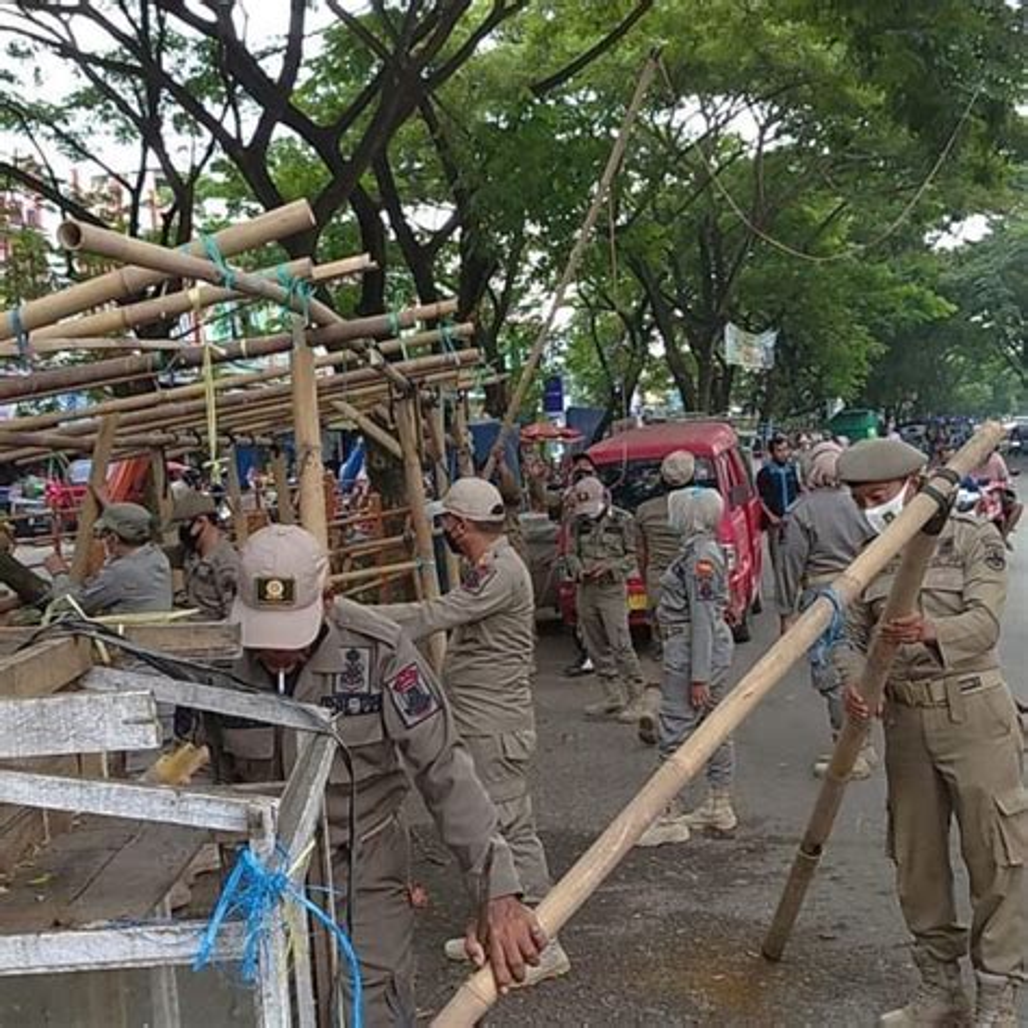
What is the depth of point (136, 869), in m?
2.40
